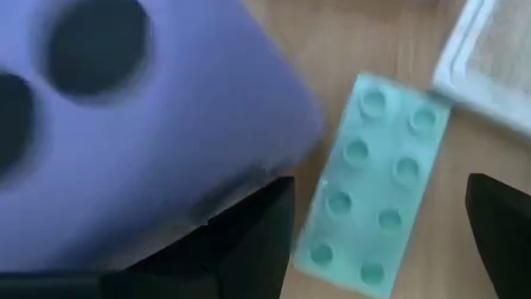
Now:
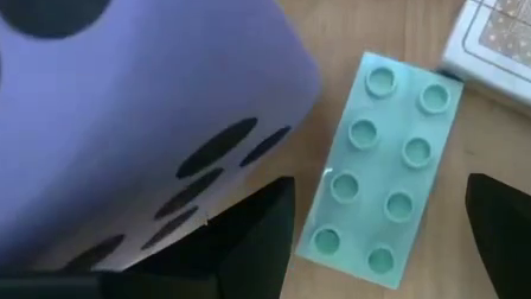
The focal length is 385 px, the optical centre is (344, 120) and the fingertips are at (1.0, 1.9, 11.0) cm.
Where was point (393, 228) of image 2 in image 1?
[384, 242]
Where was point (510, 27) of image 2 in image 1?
[494, 55]
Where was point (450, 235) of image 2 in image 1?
[438, 248]
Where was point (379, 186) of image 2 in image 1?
[371, 203]
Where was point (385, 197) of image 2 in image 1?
[377, 213]
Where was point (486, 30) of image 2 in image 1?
[472, 57]
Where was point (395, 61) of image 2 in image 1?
[387, 84]
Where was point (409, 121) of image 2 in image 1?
[399, 141]
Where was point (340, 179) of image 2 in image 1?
[334, 197]
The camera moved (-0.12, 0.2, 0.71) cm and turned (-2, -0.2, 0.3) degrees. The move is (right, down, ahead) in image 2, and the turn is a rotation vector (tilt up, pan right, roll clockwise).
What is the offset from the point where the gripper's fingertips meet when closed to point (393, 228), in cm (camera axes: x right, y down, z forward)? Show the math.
Same point in image 1: (384, 242)
Lens distortion: small
Corrected for the turn = (384, 242) rotated by (2, 0.2, -0.3) degrees = (386, 227)
Shift in x = 386 - 393 = -7 px, too small to triangulate
Estimated depth: about 10.8 cm
Right of the camera = (x - centre x) * depth / focal length = (393 - 344) * 10.8 / 385 = 1.4 cm
Down from the camera = (y - centre y) * depth / focal length = (228 - 120) * 10.8 / 385 = 3.0 cm
Offset = (right, down, depth) - fingertips = (1.4, 3.0, 10.8) - (1.0, 1.9, 11.0) = (0.4, 1.1, -0.2) cm
Between the fingers? maybe
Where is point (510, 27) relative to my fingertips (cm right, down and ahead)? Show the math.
Same point in image 1: (494, 55)
Lens distortion: small
Corrected for the turn = (494, 55) rotated by (2, 0.2, -0.3) degrees = (496, 40)
Shift in x = 496 - 510 = -14 px
Pixels from centre = 496 - 344 = 152 px
Depth = (focal length * move right - pixels from centre * move ahead) / shift = (385 * (-0.12) - 152 * 0.71) / (-14) = (-46.2 - 107.92) / (-14) = -154.12 / (-14) = 11.0 cm
Right of the camera = (x - centre x) * depth / focal length = (510 - 344) * 11.0 / 385 = 4.7 cm
Down from the camera = (y - centre y) * depth / focal length = (27 - 120) * 11.0 / 385 = -2.7 cm
Offset = (right, down, depth) - fingertips = (4.7, -2.7, 11.0) - (1.0, 1.9, 11.0) = (3.7, -4.6, 0.0) cm
Between the fingers? no
